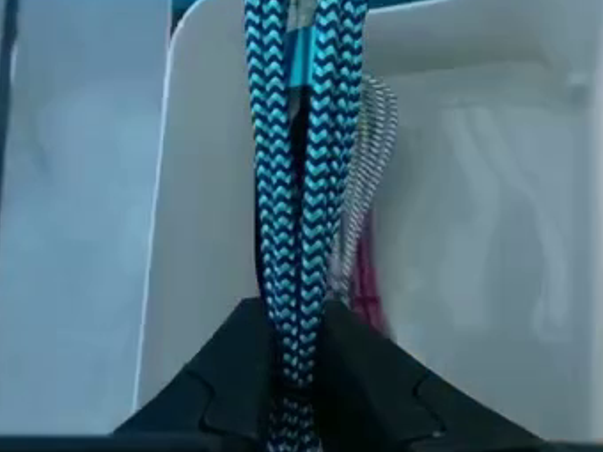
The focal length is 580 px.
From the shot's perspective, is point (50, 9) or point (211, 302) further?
point (50, 9)

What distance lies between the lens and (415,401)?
69 millimetres

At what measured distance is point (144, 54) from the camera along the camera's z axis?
140.6 cm

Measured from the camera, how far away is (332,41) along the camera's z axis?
0.087 m

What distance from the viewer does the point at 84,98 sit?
146.6 centimetres

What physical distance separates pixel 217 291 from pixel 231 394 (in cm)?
15.5

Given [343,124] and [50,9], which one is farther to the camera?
[50,9]

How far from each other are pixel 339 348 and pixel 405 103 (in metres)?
0.187

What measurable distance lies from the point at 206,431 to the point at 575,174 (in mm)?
204

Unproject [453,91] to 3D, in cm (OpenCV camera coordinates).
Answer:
(6.1, -5.6, 24.6)

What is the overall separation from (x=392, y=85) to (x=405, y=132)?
0.072 feet

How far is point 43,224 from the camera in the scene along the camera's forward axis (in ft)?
4.785

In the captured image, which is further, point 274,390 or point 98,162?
point 98,162

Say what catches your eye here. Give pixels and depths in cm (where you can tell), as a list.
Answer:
- teal braided cable [302,112]
- white bin [493,218]: 23.3 cm

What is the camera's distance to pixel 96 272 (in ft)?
4.463

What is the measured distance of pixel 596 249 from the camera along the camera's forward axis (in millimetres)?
213

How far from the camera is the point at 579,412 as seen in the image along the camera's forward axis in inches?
8.38

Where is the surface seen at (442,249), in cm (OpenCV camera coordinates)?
(5.5, 0.9, 23.8)
